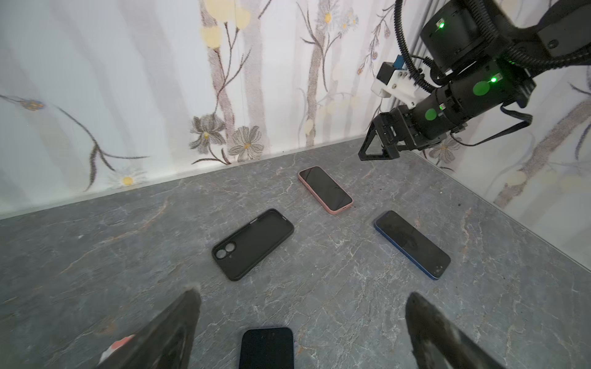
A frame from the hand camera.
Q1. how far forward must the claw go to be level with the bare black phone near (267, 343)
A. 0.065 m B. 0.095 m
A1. B. 0.095 m

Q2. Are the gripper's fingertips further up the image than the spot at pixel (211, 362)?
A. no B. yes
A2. B. yes

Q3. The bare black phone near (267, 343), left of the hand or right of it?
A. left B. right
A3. A. left

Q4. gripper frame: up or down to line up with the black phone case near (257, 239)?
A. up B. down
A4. B. down

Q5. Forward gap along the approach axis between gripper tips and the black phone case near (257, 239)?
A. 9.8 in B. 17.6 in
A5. A. 9.8 in

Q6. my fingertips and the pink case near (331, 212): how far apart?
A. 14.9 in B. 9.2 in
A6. A. 14.9 in

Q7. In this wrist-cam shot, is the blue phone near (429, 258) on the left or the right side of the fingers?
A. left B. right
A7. B. right

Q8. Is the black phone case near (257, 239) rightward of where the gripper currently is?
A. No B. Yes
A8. A. No

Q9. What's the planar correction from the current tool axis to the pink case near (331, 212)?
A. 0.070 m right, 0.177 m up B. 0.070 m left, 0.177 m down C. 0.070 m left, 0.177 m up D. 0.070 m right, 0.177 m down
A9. D. 0.070 m right, 0.177 m down

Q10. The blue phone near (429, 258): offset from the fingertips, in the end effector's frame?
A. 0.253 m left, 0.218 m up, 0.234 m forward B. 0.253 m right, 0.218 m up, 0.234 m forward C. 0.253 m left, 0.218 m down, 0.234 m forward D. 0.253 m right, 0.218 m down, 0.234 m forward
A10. D. 0.253 m right, 0.218 m down, 0.234 m forward

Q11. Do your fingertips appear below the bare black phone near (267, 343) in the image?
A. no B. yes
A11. A. no

